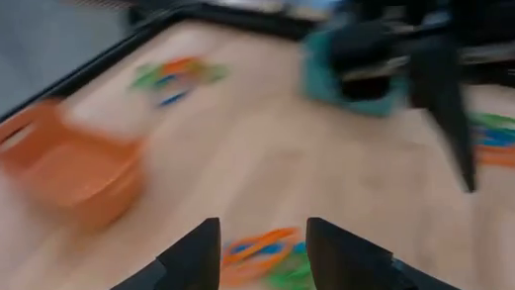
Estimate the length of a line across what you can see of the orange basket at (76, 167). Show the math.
Real span: about 15.9 cm
Opposite edges: (4, 122), (135, 196)
Span in the image = sqrt((135 - 4)^2 + (196 - 122)^2) = 150 px
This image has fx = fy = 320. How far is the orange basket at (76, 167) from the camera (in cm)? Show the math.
Depth = focal length * real span / span in the image = 320 * 15.9 / 150 = 33.9 cm
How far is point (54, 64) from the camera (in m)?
2.154
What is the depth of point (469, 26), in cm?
17.3
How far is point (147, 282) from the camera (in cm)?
6.3
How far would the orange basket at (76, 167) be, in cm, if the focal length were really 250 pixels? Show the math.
Depth = focal length * real span / span in the image = 250 * 15.9 / 150 = 26.5 cm
